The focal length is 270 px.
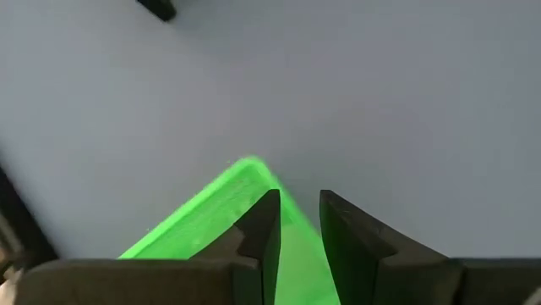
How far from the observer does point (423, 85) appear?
0.595 feet

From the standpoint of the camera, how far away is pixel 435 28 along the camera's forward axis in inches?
7.04

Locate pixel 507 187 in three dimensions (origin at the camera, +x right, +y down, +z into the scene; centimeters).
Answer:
(15.3, 2.1, 17.7)

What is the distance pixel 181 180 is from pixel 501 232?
0.739 ft

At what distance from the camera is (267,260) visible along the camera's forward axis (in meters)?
0.069

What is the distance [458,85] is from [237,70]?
15.1 centimetres

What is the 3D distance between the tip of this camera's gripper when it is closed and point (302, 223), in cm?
9.0

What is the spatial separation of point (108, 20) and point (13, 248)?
19.6 centimetres

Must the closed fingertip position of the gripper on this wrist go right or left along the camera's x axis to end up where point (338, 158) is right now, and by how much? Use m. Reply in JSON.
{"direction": "right", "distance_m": 0.036}

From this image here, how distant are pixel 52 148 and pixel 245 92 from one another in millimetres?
169

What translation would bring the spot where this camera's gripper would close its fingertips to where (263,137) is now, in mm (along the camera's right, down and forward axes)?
(-17, -32, 89)

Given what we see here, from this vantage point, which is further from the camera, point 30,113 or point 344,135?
point 30,113

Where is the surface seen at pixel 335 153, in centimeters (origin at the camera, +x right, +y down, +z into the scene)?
(4.4, -0.1, 19.2)

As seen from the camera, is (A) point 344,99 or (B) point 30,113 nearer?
(A) point 344,99

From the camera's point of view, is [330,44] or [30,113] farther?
[30,113]

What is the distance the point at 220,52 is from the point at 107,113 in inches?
4.06

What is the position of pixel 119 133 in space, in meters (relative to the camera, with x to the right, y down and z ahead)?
(-0.121, -0.017, 0.215)

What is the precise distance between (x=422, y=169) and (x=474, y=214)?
4.5cm

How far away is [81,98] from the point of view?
8.60 inches

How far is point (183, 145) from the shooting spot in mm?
208

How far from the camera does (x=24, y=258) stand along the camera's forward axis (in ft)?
0.695

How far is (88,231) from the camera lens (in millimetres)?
223

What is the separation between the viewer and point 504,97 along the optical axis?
0.175 m

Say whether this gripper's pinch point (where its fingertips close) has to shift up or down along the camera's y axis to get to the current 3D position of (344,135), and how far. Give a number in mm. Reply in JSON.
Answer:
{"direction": "up", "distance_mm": 33}

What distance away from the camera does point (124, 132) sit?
0.214 meters
